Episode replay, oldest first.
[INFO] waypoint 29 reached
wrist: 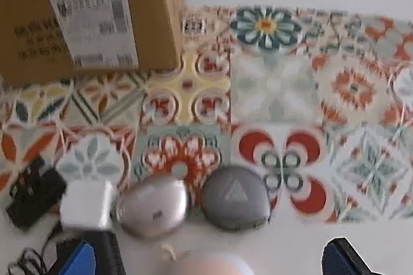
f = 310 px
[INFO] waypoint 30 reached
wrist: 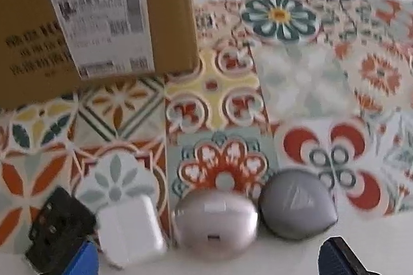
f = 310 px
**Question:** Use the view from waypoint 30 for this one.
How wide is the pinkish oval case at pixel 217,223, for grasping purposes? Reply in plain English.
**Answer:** I'd estimate 0.058 m.

